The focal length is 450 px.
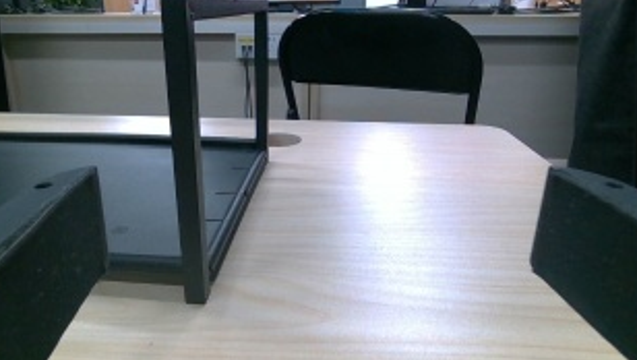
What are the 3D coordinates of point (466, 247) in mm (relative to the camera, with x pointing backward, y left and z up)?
(-296, -92, -42)

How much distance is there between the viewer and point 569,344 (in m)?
0.217

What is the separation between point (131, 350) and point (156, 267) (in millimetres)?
49

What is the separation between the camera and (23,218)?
0.065 meters

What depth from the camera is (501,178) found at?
0.418 m

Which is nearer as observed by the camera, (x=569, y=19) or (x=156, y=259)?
(x=156, y=259)

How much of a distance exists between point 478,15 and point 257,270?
1.478 meters

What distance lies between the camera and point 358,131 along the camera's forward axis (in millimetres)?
556

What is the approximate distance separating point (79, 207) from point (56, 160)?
357 mm

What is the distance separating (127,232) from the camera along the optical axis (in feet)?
0.888

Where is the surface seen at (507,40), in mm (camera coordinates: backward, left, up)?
(-1512, -618, 460)

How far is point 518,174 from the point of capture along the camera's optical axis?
1.402 feet

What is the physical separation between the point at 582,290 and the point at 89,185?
99 mm

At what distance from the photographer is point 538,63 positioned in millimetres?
1532

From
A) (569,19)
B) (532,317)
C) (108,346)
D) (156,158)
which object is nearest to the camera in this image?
(108,346)

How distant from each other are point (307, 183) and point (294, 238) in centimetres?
10.0

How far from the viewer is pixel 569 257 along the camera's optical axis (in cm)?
9.8

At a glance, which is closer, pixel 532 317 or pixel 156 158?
pixel 532 317

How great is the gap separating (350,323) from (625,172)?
1.320 metres

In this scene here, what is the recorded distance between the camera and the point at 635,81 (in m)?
1.201

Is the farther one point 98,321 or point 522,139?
point 522,139

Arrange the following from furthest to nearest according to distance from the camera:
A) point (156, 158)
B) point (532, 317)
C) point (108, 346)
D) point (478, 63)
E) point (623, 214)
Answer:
point (478, 63) → point (156, 158) → point (532, 317) → point (108, 346) → point (623, 214)

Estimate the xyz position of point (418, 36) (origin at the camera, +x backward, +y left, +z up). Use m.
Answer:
(-0.948, -0.208, 0.301)
